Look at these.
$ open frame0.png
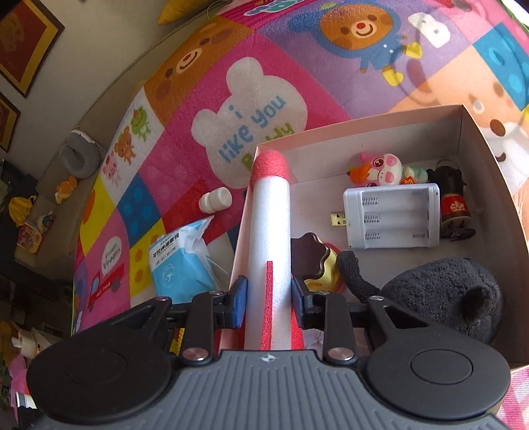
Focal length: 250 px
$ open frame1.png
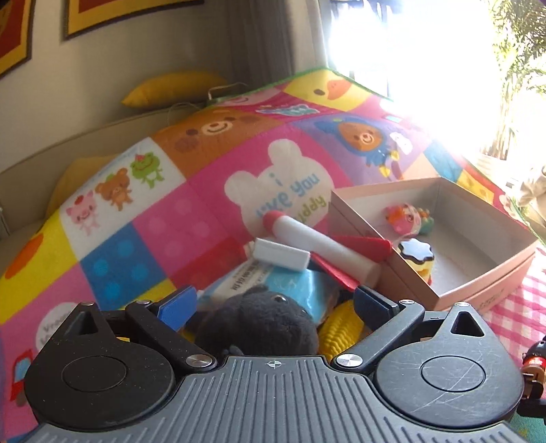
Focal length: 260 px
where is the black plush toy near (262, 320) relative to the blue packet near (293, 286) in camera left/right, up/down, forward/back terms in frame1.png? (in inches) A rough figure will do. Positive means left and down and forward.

1, 0, -3

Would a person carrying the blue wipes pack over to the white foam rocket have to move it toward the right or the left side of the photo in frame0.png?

right

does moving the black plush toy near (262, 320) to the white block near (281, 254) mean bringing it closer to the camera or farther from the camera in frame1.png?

farther

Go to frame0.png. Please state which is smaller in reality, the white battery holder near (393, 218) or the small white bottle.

small white bottle

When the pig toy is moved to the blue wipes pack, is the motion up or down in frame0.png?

down

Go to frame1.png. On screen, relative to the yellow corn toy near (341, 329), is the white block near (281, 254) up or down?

up

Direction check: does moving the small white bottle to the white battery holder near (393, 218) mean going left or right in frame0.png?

right

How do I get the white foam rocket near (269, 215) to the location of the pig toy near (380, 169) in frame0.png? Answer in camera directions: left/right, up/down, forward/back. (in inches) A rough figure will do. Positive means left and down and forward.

-4, -2, 2

